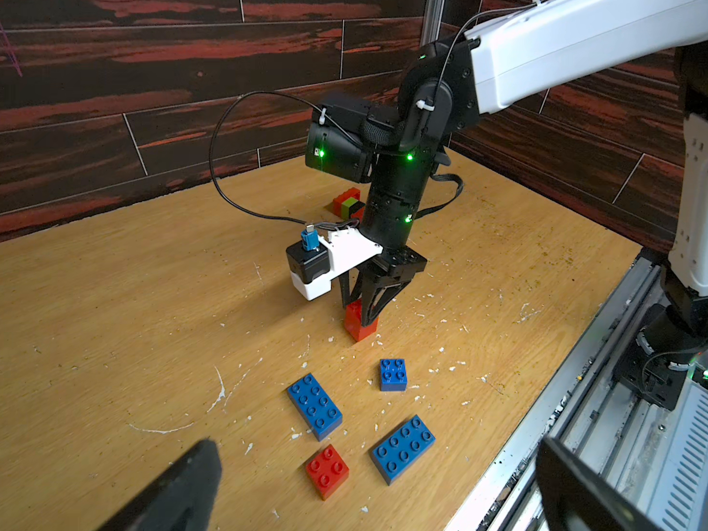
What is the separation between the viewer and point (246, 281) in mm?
509

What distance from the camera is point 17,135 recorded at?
19.44 inches

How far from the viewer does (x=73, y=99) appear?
0.51 m

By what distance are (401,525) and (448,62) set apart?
0.39 metres

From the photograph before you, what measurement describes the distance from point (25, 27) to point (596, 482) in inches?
27.21

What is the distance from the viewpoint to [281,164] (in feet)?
2.52

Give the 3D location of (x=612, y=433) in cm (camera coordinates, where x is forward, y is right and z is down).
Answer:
(37.3, 31.3, 19.0)

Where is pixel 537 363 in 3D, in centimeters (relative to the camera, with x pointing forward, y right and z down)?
(44.0, 25.9, 12.8)

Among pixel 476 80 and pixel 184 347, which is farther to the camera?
pixel 184 347

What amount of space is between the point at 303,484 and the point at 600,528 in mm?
318

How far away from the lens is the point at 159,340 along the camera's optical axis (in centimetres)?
42.9

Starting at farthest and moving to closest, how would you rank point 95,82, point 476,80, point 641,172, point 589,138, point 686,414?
point 589,138, point 641,172, point 95,82, point 686,414, point 476,80

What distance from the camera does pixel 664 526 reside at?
30.4 centimetres

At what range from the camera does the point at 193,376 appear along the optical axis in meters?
0.40

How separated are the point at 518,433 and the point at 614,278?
388 millimetres

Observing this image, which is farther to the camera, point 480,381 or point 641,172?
point 641,172

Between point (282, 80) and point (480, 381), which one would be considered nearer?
point (480, 381)

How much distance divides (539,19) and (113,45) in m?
0.58

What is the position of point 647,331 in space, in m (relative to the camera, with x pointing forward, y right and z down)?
(0.445, 0.426, 0.089)

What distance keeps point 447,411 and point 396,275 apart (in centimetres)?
17.3

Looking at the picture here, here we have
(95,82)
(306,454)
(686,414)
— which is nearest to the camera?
(306,454)

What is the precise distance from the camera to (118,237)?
22.09 inches

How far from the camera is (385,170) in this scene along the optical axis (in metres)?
0.32
